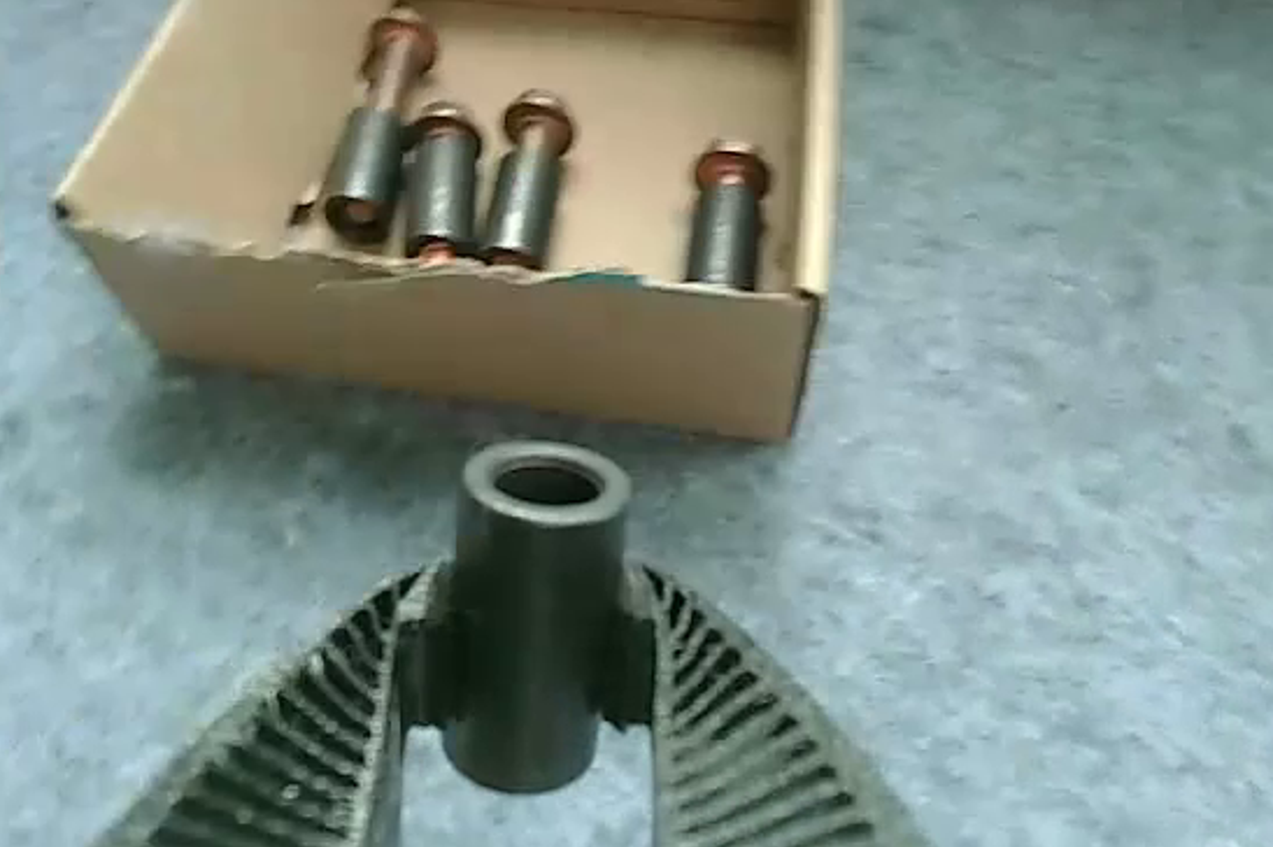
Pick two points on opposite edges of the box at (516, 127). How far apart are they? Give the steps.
True span ≈ 15.3 cm
Opposite edges: (121, 89), (837, 158)
Span in the image = √((837 − 121)² + (158 − 89)²) = 719 px
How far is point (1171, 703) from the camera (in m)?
0.194
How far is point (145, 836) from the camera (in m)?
0.078
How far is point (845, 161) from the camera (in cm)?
28.2
